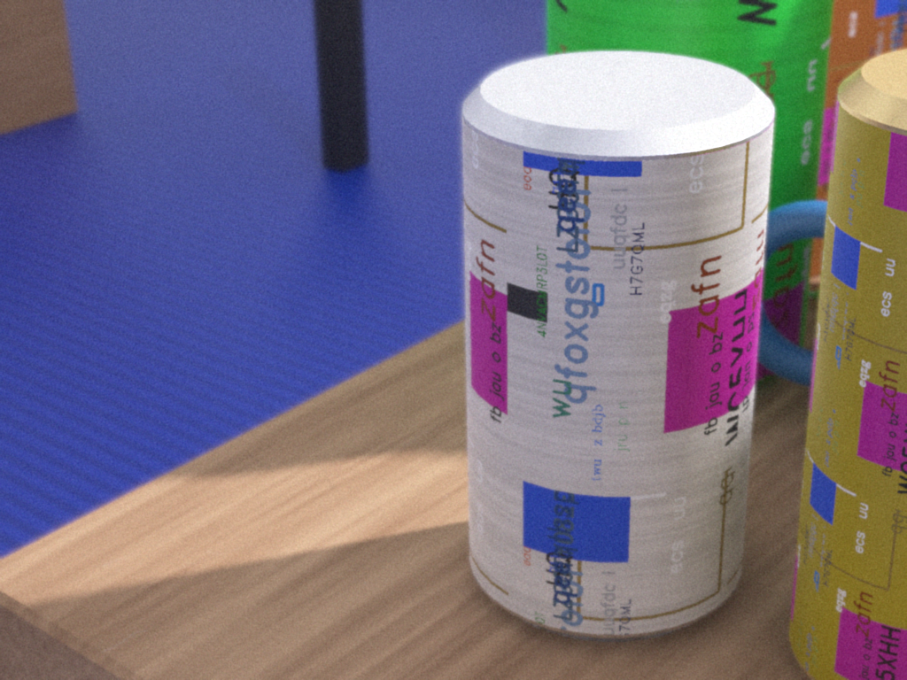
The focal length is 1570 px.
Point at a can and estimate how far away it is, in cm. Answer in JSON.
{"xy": [612, 336], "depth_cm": 32.0}
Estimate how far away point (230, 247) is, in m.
2.350
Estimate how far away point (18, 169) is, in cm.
269.0
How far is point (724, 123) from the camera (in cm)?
31.1
